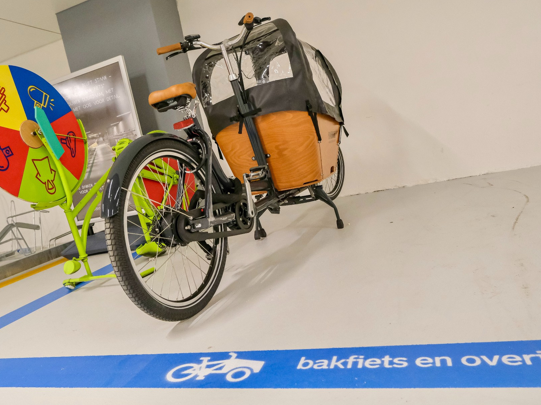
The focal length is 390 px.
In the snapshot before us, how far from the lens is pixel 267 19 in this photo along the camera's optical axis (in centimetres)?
197

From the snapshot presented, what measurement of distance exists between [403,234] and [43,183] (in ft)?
7.29

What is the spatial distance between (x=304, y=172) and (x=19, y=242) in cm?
431

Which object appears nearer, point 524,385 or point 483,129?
point 524,385

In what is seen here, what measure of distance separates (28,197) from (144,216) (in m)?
0.69

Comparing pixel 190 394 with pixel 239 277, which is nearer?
pixel 190 394

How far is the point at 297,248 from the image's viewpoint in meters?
2.43

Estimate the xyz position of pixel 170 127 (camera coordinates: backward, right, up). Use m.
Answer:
(-4.05, -1.06, 0.79)

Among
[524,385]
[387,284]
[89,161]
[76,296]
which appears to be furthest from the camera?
[89,161]

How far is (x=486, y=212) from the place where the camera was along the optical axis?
7.76 feet

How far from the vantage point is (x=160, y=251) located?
5.92ft

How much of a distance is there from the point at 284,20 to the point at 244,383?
1.88 m

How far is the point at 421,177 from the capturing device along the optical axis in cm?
386

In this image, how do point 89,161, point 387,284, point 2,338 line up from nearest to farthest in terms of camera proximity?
point 387,284 < point 2,338 < point 89,161

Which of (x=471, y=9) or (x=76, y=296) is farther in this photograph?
(x=471, y=9)

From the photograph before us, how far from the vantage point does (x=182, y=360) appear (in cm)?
136

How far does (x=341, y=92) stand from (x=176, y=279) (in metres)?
2.25

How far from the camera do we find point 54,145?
7.56ft

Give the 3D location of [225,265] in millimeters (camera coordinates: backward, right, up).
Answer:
(-2293, -272, -376)

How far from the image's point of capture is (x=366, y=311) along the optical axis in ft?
4.79

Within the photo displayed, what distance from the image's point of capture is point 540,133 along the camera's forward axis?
11.4ft

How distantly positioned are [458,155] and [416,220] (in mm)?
1528

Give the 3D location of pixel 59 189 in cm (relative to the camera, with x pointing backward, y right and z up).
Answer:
(-249, -140, 8)
